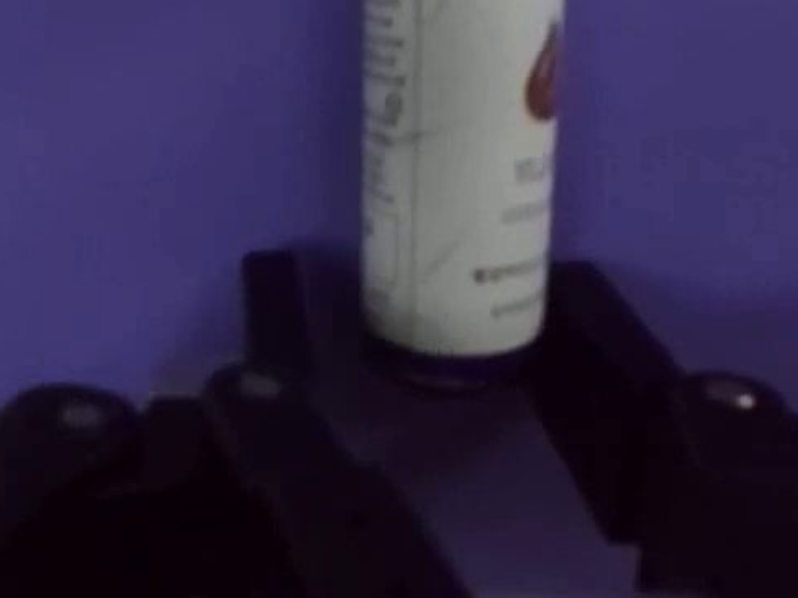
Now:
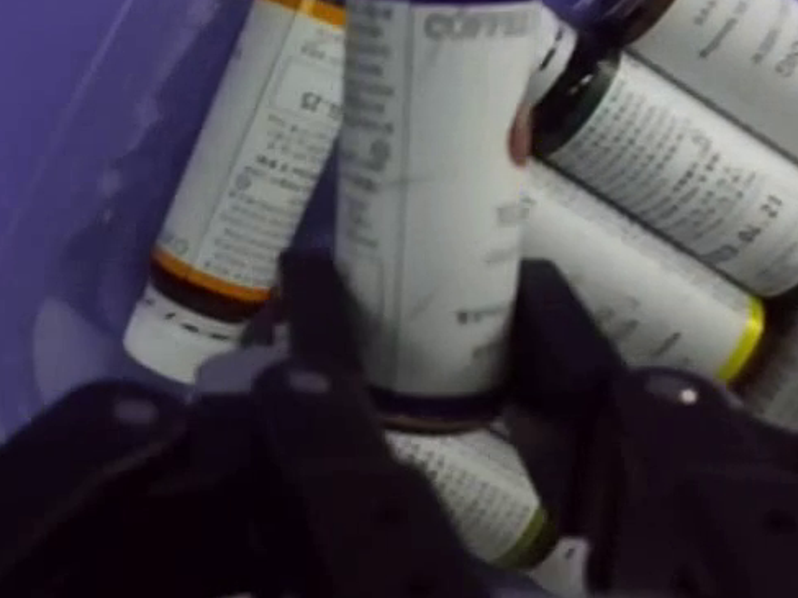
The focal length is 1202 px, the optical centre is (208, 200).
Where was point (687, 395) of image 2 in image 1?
on the gripper
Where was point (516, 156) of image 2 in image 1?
moved
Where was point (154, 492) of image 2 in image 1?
on the gripper
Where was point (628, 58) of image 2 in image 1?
out of view
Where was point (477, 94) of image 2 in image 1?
moved
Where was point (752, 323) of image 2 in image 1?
out of view
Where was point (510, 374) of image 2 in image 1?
on the gripper
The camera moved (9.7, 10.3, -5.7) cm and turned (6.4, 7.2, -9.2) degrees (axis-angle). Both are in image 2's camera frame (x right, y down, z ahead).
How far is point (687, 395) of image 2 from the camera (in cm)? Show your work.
Match in image 1: it moves with the camera, so can't triangulate
Depth by eye ≈ 12.7 cm
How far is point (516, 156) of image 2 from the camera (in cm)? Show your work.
Match in image 1: it moved, so can't triangulate
Depth by eye ≈ 15.1 cm
